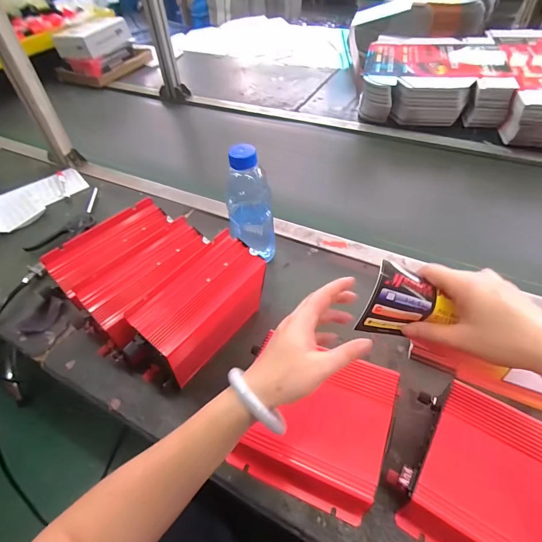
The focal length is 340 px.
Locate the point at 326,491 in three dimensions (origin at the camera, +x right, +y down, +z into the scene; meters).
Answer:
(0.063, 0.248, 0.386)

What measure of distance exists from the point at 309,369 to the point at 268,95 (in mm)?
997

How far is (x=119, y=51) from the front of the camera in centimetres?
120.6

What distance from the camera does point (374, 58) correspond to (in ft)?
3.054

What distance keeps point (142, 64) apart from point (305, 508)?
144.3 centimetres

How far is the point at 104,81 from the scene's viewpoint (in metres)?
1.170

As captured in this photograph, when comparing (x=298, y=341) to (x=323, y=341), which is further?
(x=323, y=341)

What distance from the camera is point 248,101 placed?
1047 millimetres

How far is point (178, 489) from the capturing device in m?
0.307

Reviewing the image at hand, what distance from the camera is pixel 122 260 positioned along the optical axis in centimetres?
43.5

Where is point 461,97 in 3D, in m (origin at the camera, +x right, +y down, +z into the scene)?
(0.438, -0.397, 0.788)

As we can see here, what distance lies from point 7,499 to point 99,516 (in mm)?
1321

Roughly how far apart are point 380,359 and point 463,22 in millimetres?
1111

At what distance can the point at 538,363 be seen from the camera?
273 millimetres

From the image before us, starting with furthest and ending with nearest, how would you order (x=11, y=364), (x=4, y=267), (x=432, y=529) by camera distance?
(x=11, y=364), (x=4, y=267), (x=432, y=529)

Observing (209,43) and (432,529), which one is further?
(209,43)

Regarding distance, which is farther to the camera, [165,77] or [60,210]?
[165,77]

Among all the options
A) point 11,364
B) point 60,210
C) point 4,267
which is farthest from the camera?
point 11,364

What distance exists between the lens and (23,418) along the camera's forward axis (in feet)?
3.861

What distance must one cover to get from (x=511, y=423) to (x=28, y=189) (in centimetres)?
96.7

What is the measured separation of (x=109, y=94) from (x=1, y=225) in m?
0.698

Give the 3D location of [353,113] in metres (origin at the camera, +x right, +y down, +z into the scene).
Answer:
(0.232, -0.444, 0.967)

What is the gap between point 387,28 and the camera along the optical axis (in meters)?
1.065
